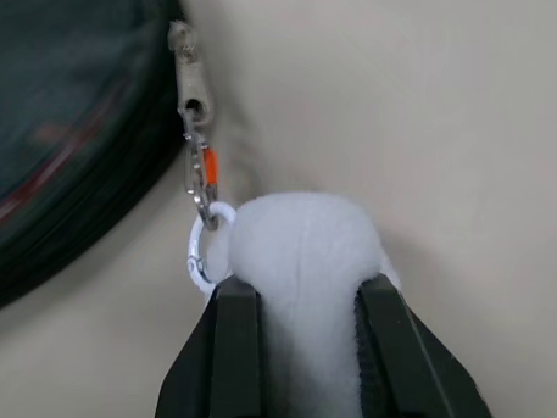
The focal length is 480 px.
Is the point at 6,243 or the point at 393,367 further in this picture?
the point at 6,243

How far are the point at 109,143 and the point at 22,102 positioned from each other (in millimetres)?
34

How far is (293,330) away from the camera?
0.07 m

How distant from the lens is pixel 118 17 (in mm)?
147

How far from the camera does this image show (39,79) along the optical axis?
0.457 ft

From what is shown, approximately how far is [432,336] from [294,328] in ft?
0.07

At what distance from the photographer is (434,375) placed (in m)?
0.06

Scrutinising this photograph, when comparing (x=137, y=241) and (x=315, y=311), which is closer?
(x=315, y=311)

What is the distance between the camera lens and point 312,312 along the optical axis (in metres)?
0.08

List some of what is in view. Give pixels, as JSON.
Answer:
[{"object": "metal clip chain", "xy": [193, 83]}]

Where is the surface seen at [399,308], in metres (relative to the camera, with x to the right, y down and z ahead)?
(0.018, 0.015, 0.072)

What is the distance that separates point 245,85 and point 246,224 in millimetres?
83

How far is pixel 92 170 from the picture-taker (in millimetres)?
123

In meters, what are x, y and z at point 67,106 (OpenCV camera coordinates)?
(-0.059, -0.028, 0.133)

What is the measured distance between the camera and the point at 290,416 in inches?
2.83

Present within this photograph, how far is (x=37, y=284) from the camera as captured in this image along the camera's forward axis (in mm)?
122

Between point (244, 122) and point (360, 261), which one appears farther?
point (244, 122)
